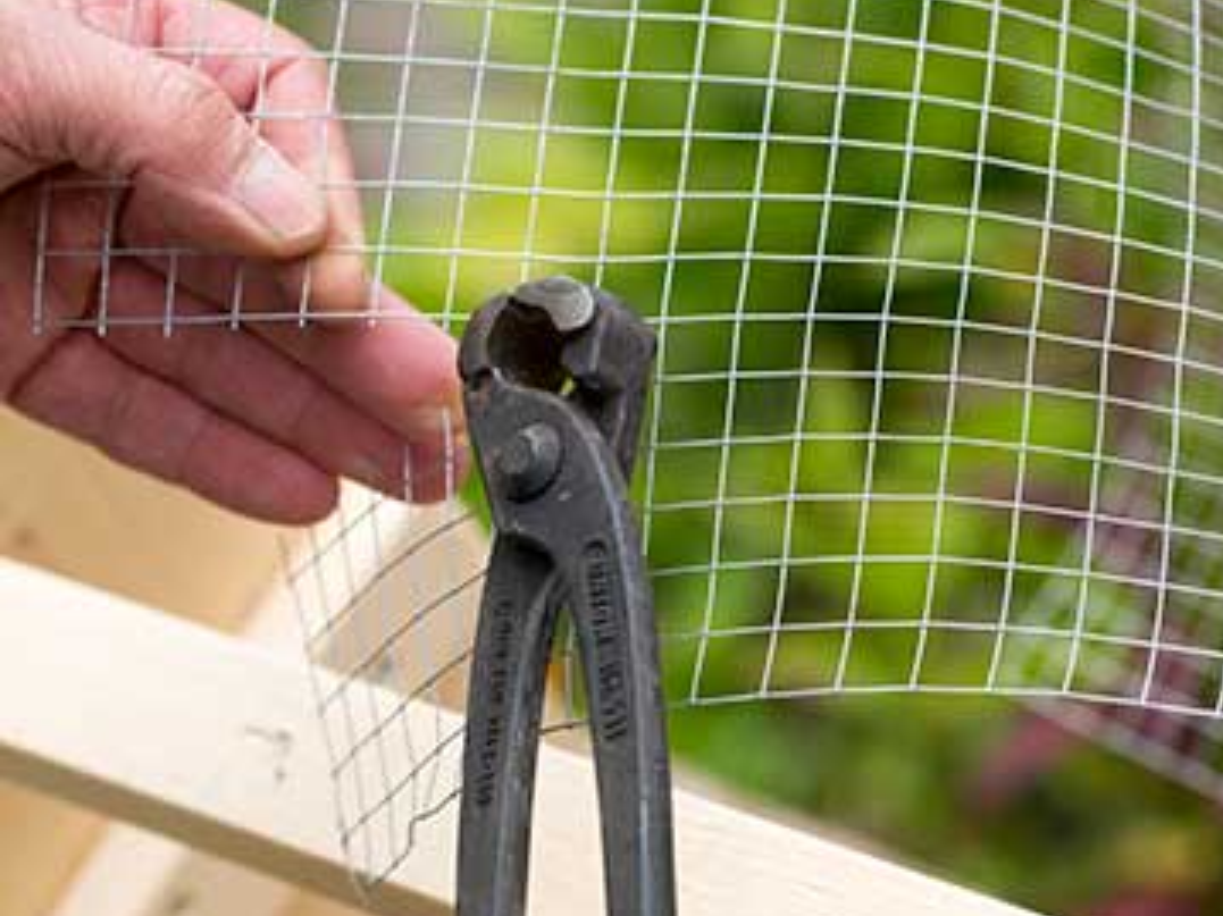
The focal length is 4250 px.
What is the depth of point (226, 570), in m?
1.174
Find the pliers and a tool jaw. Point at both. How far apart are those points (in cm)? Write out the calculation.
Pliers: at (591, 573), depth ≈ 77.6 cm
Tool jaw: at (563, 355), depth ≈ 80.2 cm
Difference across the image ≈ 4.3 cm
Depth difference = 80.2 − 77.6 = 2.6 cm
Distance = √(difference across the image² + depth difference²) = √(4.3² + 2.6²) = 5.0 cm
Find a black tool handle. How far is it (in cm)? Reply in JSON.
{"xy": [638, 873], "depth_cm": 74.5}
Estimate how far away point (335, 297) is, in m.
0.927
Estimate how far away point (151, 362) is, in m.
1.007
